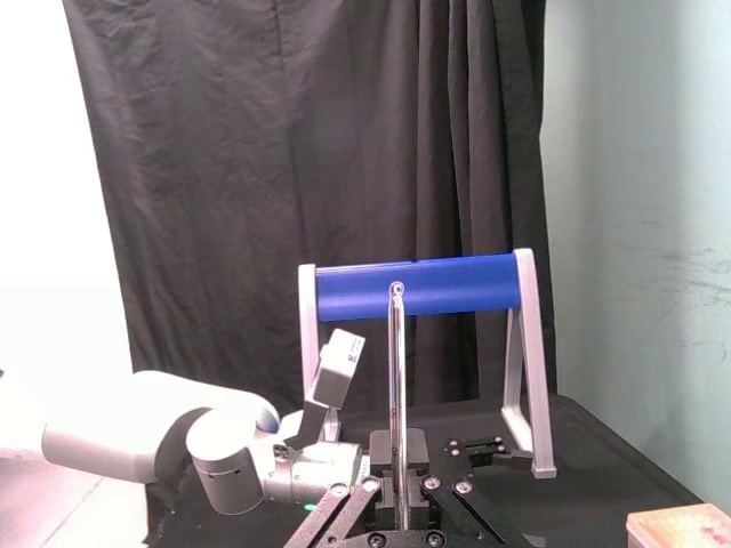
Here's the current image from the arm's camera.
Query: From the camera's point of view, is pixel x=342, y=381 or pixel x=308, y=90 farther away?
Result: pixel x=308, y=90
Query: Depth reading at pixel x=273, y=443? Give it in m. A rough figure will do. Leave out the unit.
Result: 0.4
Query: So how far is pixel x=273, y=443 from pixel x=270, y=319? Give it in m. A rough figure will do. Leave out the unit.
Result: 1.0
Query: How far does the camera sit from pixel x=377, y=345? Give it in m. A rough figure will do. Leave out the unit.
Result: 1.2
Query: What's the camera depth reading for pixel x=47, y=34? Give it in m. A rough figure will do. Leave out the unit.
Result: 1.4
